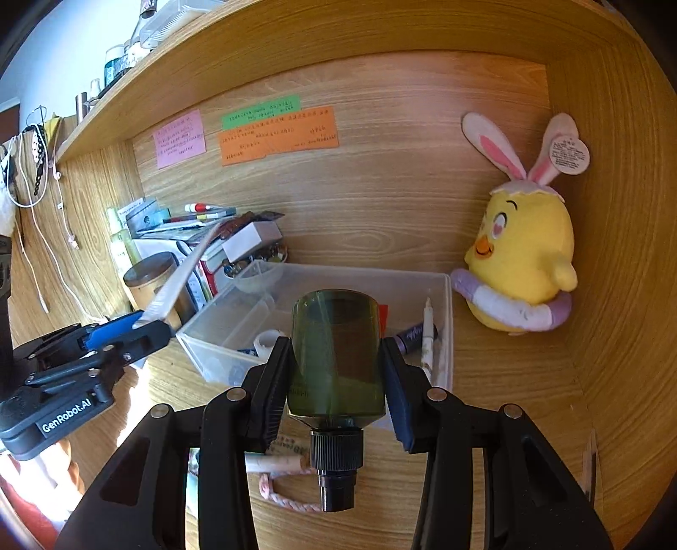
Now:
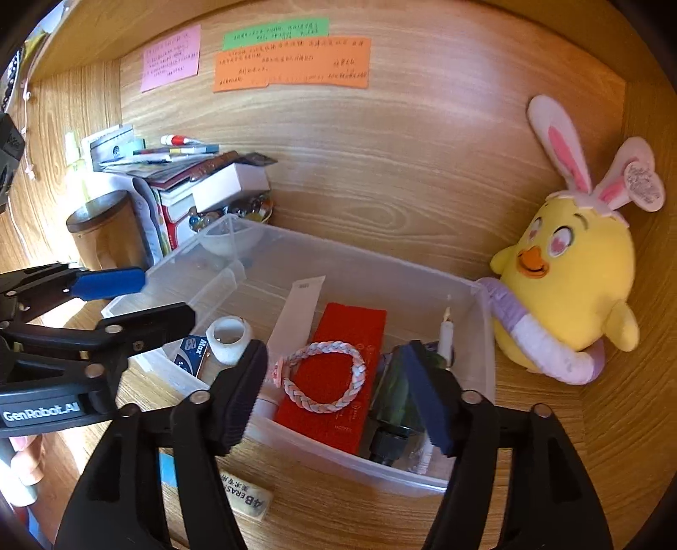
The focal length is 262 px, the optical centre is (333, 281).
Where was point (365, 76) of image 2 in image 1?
[335, 137]
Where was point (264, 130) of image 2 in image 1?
[269, 192]
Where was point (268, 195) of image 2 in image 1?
[282, 242]
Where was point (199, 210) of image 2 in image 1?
[231, 260]
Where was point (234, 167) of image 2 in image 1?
[252, 225]
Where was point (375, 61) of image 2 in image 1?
[340, 124]
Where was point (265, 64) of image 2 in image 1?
[258, 139]
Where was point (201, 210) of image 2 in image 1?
[232, 261]
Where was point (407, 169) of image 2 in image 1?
[381, 201]
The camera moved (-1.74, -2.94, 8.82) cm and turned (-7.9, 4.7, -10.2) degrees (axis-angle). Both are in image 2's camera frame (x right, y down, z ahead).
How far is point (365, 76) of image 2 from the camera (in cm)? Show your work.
In image 1: (335, 137)
Lens distortion: too large to triangulate
Depth by eye: about 21.6 cm
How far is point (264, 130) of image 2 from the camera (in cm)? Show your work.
In image 1: (269, 192)
Lens distortion: too large to triangulate
Depth by eye: about 28.6 cm
